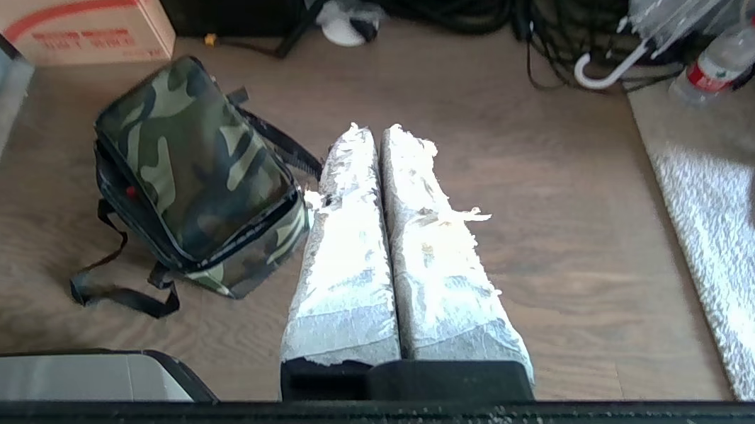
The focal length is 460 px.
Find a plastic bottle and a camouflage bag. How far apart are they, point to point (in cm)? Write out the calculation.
Plastic bottle: at (734, 51), depth ≈ 67.9 cm
Camouflage bag: at (195, 180), depth ≈ 62.9 cm
Offset across the image ≈ 81.7 cm
Depth offset = 67.9 − 62.9 = 5.0 cm
Distance = √(offset across the image² + depth offset²) = √(81.7² + 5.0²) = 81.9 cm
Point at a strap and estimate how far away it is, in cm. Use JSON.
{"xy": [132, 299], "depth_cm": 73.2}
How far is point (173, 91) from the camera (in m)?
0.696
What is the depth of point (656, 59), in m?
0.837
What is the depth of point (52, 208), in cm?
82.5
